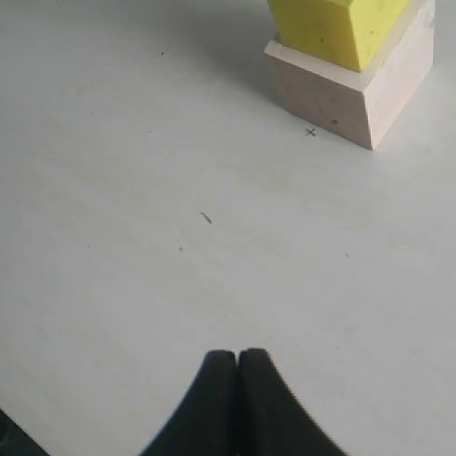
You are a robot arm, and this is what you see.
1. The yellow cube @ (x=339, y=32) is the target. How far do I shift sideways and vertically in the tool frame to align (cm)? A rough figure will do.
right 6 / up 8
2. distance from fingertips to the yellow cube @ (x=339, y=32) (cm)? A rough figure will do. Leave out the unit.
25
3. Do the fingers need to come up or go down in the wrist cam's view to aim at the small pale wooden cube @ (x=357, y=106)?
up
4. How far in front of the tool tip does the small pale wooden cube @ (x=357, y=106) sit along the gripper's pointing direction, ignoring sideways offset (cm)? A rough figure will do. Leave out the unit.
26
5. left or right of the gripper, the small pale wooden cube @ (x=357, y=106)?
right
